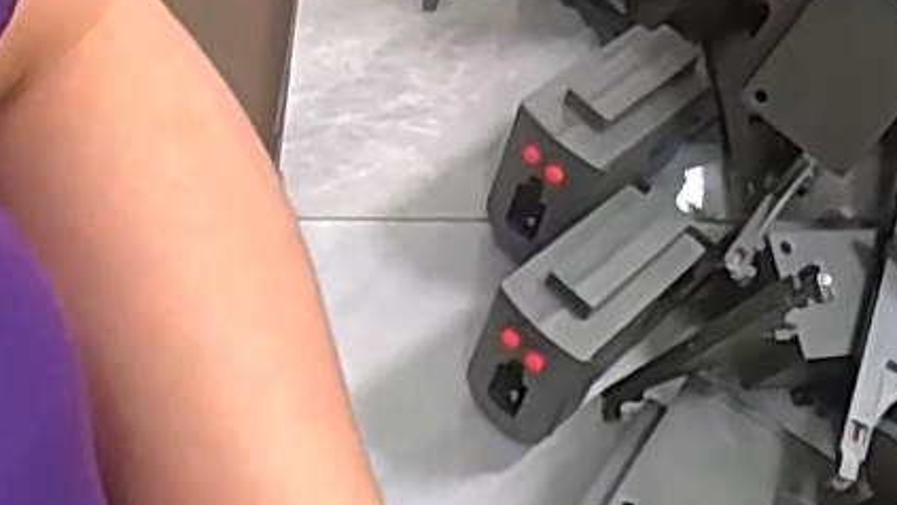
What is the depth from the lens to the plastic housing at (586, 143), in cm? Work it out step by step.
Edges: (487, 201), (704, 59)
True size parallel to the image plane ~ 10.2 cm
Apparent size = sqrt((704 - 487)**2 + (201 - 59)**2) = 259 px
Focal length ~ 1260 px
Depth = focal length * true size / apparent size = 1260 * 10.2 / 259 = 49.6 cm
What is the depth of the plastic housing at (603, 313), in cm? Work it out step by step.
Edges: (677, 206), (478, 409)
True size parallel to the image plane ~ 10.6 cm
Apparent size = sqrt((677 - 478)**2 + (409 - 206)**2) = 284 px
Depth = focal length * true size / apparent size = 1260 * 10.6 / 284 = 47.0 cm
